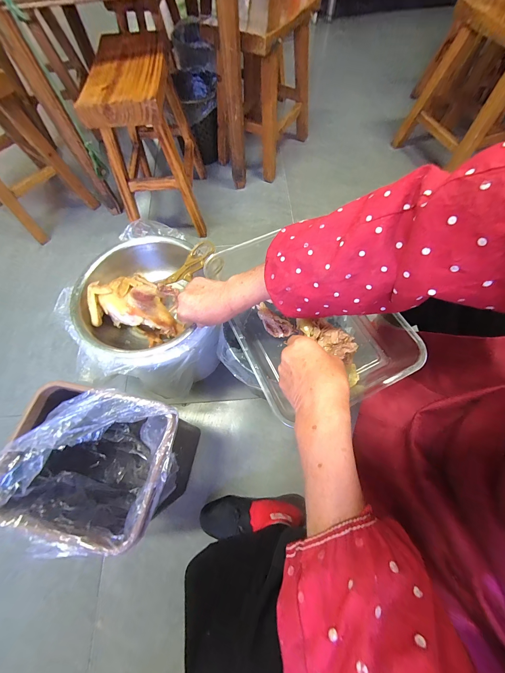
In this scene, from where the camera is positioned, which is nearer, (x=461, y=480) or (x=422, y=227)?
(x=422, y=227)

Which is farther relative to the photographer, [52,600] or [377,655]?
[52,600]

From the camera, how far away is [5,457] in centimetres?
39.8

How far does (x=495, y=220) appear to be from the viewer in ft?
0.571

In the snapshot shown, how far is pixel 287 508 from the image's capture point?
54.6cm

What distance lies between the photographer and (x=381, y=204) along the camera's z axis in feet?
0.797

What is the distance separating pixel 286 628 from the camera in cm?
17.1

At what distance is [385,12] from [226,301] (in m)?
2.718

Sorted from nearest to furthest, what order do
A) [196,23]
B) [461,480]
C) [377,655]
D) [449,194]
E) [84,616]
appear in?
[377,655]
[449,194]
[461,480]
[84,616]
[196,23]

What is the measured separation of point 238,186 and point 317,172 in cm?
35.0

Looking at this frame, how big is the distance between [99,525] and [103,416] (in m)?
0.164

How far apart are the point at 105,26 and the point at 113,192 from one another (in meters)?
1.040

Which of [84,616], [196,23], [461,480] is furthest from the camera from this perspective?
[196,23]

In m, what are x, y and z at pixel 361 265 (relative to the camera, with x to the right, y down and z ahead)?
(0.115, -0.075, 0.265)

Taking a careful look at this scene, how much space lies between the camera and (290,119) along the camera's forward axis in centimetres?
102.8

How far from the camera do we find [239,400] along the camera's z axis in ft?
2.454

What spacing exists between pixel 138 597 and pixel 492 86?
2263mm

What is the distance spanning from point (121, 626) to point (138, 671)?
0.280 feet

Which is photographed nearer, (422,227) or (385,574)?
(385,574)

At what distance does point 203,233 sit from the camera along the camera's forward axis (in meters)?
0.964

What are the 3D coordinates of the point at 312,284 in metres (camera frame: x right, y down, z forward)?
(0.072, -0.063, 0.299)

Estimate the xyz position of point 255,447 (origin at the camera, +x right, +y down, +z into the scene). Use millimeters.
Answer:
(9, 307, 689)

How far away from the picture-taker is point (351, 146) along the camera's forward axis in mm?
1145
